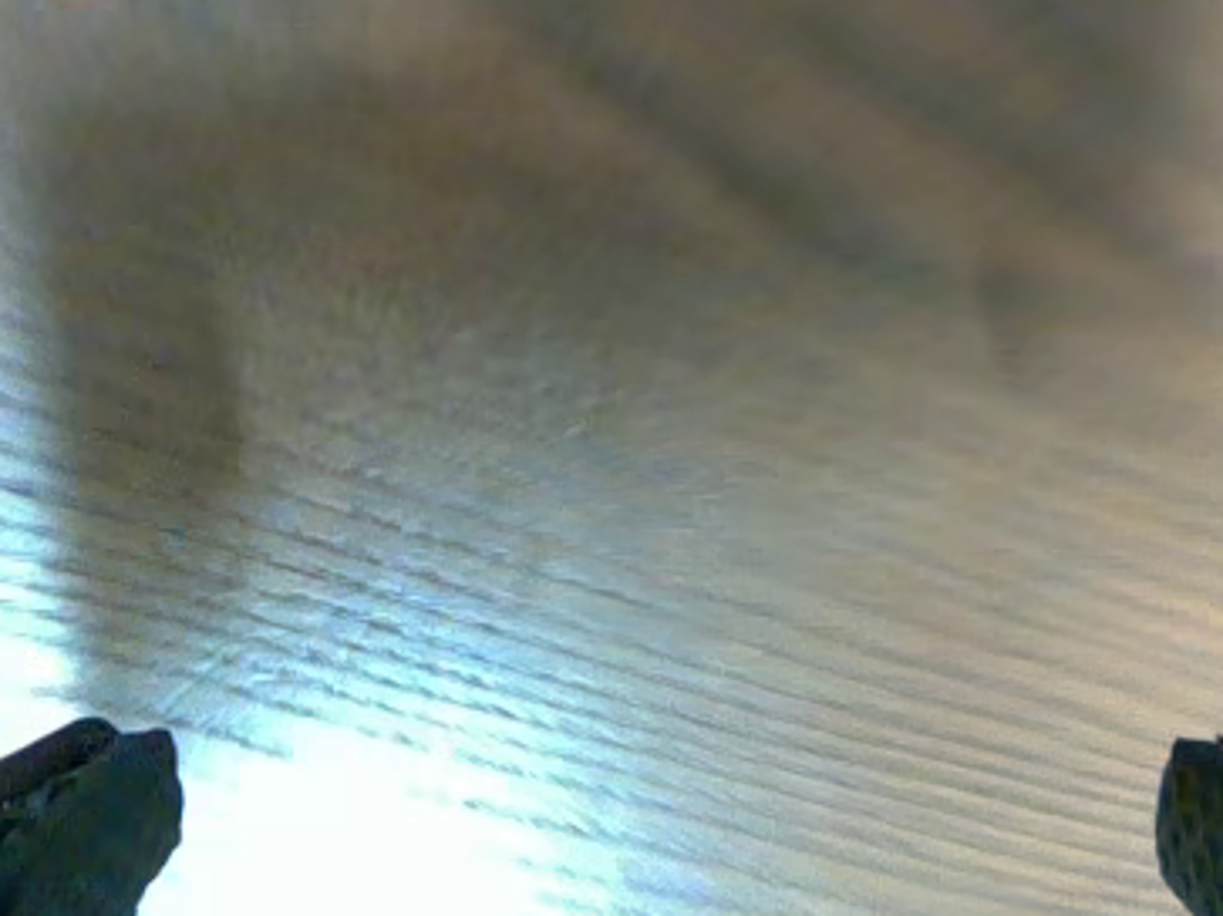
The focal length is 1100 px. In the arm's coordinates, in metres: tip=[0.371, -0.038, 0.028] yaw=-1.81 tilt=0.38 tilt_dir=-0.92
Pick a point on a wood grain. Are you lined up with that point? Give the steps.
Wood grain: at (688, 321)
Where the gripper would land: (591, 626)
Error right in the picture ≈ 0.011 m
Error up in the picture ≈ 0.038 m
Picture right, in the arm's axes = (cos(yaw), sin(yaw)) = (cos(-1.81), sin(-1.81)) = (-0.237, -0.972)
Picture up, in the arm's axes = (-sin(yaw), cos(yaw)) = (0.972, -0.237)
Move = error right · picture right + error up · picture up = 0.011 · (-0.237, -0.972) + 0.038 · (0.972, -0.237) = (0.034, -0.020) m
Target = tip + move = (0.371, -0.038) + (0.034, -0.020) = (0.405, -0.058) m
Distance to move = √(0.034² + (-0.020)²) = 0.039 m
Lined up (within 0.02 m)? 0.039 ≥ 0.02, so no
